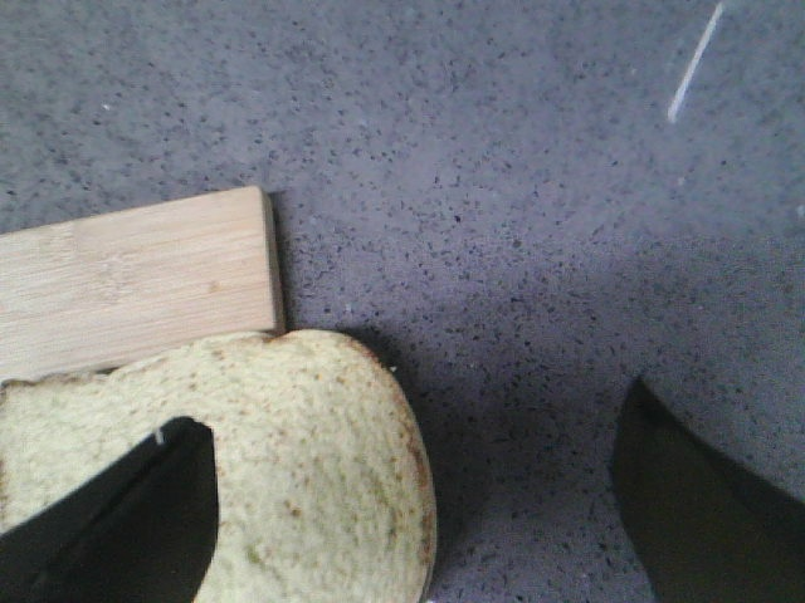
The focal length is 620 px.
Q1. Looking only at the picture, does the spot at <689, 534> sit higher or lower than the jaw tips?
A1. Lower.

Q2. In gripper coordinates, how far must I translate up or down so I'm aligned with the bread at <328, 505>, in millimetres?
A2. Down 69 millimeters.

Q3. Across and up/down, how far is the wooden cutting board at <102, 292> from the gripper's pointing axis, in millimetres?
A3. Left 125 millimeters and down 20 millimeters.

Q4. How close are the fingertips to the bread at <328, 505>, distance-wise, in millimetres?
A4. 102 millimeters.

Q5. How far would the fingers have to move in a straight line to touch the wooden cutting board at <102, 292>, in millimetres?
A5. 188 millimeters.

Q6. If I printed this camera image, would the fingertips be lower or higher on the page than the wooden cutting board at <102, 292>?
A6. Lower.

